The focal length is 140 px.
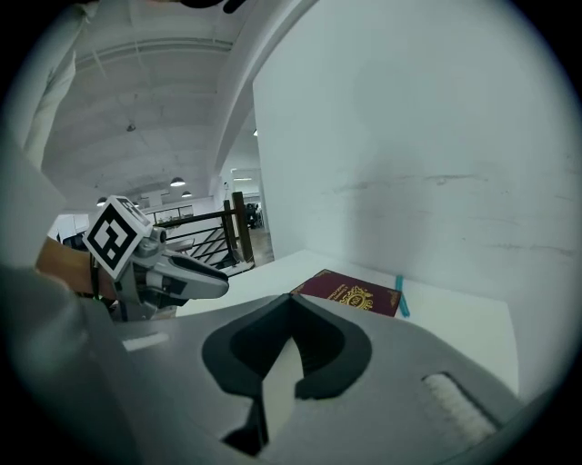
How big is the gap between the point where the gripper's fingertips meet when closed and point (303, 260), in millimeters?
489

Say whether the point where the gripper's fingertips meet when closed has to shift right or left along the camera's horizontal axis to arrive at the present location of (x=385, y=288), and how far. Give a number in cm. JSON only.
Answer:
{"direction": "right", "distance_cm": 21.9}

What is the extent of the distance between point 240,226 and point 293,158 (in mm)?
1596

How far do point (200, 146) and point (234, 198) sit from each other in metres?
3.687

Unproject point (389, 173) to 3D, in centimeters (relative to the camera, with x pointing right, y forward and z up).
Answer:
(27.4, 31.9, 15.9)

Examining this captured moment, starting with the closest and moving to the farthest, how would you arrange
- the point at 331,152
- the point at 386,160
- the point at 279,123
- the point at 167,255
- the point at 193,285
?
the point at 193,285, the point at 167,255, the point at 386,160, the point at 331,152, the point at 279,123

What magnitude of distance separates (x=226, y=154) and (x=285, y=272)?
2.735 meters

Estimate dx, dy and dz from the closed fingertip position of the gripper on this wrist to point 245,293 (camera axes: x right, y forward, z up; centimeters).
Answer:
(-13.5, 29.3, -14.8)

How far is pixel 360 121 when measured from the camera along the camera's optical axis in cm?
33.6

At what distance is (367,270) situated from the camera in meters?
0.426

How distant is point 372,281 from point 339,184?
34.0 centimetres

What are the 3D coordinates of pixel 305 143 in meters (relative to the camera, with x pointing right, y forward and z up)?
(0.061, 0.550, 0.383)

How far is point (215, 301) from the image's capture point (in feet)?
1.205

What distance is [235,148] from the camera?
357.5cm

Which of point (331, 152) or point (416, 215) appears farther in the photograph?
point (331, 152)

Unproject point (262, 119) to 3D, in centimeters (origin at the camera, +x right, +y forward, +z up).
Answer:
(-20.0, 79.3, 77.0)

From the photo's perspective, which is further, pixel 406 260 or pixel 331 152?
pixel 331 152

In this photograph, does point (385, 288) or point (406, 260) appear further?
point (406, 260)

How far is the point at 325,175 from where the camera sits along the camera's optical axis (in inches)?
20.01

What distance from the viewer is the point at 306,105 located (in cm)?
47.8

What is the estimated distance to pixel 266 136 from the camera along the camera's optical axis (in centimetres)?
79.3

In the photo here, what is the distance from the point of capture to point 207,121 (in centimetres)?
274.1

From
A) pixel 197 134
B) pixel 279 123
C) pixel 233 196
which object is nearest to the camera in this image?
pixel 279 123

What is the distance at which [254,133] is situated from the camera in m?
3.257

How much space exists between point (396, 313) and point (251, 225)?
17.272 feet

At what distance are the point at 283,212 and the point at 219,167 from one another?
10.085 feet

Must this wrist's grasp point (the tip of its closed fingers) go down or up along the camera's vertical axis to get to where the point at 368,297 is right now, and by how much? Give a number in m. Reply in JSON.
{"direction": "down", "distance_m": 0.089}
